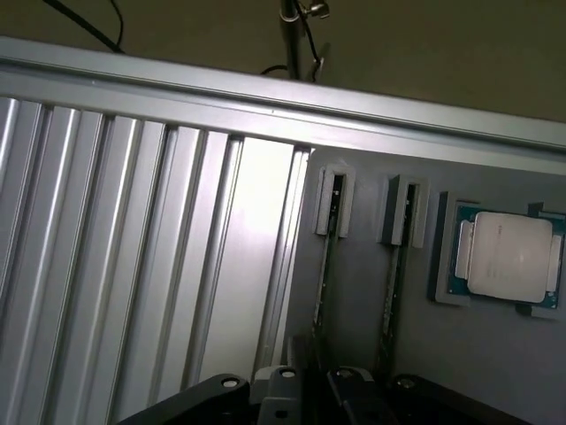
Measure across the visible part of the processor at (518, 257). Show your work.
True span ≈ 5.1 cm
Opposite edges: (452, 250), (559, 262)
Span in the image = √((559 - 452)² + (262 - 250)²) = 108 px
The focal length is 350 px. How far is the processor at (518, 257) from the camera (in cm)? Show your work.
Distance = focal length × true span / span in the image = 350 × 5.1 / 108 = 16.5 cm
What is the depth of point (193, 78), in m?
0.21
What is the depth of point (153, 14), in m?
1.11
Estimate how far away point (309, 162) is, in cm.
19.4
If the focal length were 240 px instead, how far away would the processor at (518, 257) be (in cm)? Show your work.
Distance = focal length × true span / span in the image = 240 × 5.1 / 108 = 11.3 cm
